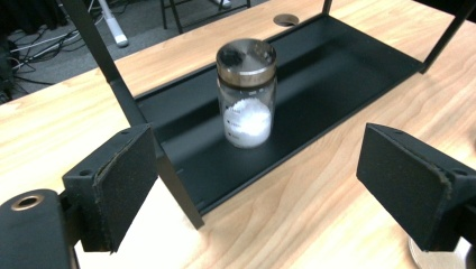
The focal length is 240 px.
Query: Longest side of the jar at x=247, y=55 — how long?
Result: roughly 0.115 m
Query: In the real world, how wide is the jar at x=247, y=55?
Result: roughly 0.057 m
